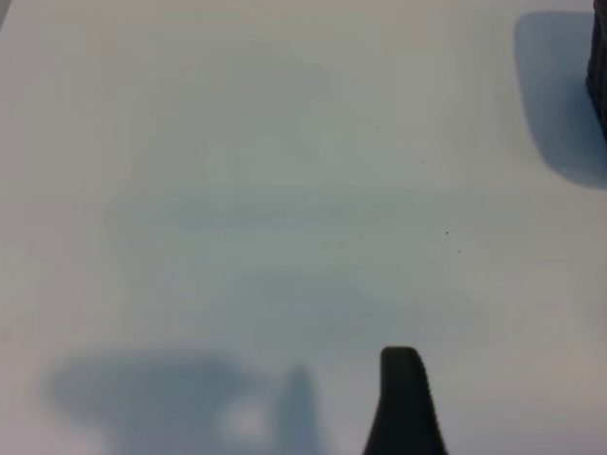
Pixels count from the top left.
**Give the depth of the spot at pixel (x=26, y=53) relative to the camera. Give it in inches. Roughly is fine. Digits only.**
15

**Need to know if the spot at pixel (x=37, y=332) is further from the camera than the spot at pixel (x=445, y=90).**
Nope.

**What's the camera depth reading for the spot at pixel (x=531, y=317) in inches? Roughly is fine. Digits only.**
11

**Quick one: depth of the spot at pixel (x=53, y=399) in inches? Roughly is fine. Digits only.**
10

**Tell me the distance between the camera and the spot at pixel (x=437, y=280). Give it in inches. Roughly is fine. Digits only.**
11

